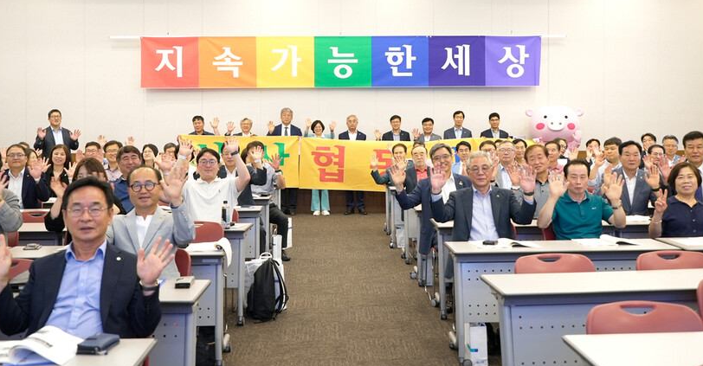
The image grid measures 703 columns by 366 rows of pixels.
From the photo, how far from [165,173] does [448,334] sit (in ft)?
9.04

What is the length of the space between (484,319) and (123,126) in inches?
352

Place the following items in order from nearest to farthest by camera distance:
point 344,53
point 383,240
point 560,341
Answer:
1. point 560,341
2. point 383,240
3. point 344,53

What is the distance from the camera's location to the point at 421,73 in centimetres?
1069

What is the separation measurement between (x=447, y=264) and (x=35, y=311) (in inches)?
114

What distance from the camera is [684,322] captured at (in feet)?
7.17

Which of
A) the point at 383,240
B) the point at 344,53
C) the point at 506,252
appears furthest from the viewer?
the point at 344,53

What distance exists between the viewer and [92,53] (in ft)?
35.1

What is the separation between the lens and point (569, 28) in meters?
11.0

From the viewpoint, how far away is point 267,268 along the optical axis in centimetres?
464

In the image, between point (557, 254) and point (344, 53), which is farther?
point (344, 53)

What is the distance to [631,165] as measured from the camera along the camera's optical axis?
5.52 meters

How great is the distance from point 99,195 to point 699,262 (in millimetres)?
2958

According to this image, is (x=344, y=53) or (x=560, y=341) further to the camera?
(x=344, y=53)

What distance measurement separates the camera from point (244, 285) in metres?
4.68

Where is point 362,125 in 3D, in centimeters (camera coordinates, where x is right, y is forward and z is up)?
(20, 1101, 108)

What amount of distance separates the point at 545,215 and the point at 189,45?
26.3 ft

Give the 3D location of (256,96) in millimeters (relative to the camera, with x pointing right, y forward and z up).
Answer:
(-1744, 10892, 1592)

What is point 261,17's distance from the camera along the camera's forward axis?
10.8m

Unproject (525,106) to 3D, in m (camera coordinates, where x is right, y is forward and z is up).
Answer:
(3.22, 11.04, 1.41)

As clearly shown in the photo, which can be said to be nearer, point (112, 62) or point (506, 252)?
point (506, 252)

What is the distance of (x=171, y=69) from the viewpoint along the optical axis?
416 inches

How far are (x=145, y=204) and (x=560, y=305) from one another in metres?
2.17
